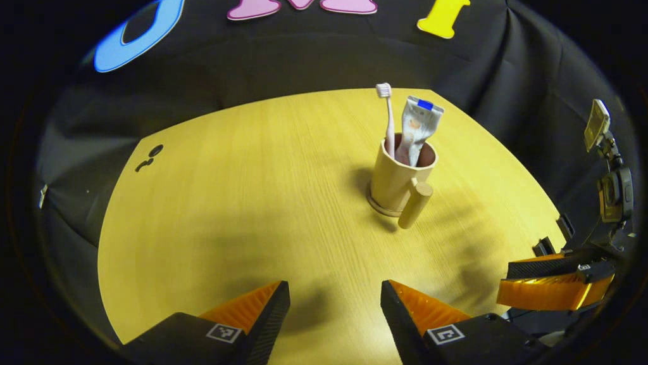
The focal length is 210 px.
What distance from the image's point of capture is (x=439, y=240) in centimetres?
26.7

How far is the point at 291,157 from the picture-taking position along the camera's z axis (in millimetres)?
394

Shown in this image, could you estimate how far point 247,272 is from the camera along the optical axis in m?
0.243

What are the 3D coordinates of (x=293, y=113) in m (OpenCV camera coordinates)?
(-0.083, -0.211, 0.511)

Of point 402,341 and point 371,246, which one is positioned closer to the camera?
point 402,341

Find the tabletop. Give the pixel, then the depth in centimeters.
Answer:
(249, 204), 32.2 centimeters

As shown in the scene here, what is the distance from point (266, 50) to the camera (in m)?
0.395

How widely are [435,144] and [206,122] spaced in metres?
0.628

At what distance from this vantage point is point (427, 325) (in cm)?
6.6

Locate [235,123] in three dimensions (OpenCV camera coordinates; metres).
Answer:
(-0.240, -0.182, 0.491)

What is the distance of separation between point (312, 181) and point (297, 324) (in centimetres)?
25.6

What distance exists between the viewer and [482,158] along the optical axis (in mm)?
398

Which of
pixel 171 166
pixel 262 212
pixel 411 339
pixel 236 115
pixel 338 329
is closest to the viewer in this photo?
pixel 411 339

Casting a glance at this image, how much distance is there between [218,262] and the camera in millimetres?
252

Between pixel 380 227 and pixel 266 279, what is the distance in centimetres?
18.6

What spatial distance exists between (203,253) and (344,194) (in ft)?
0.840

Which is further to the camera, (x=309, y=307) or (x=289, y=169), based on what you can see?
(x=289, y=169)

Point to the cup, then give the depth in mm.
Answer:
(397, 179), 247 mm

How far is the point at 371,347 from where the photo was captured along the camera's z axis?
16.7 cm

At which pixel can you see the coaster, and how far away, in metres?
[380,208], 0.306 metres
